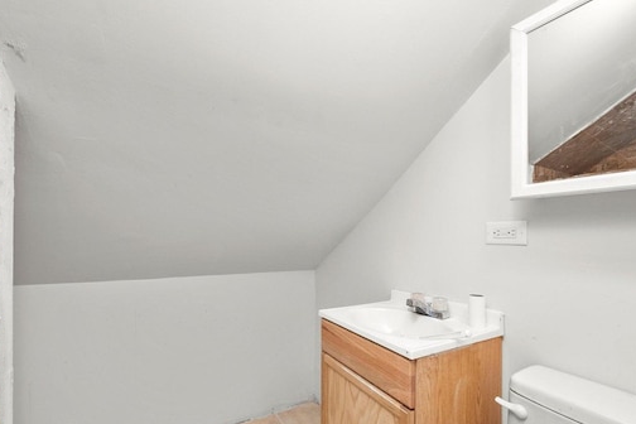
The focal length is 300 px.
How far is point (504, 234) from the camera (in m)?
1.083
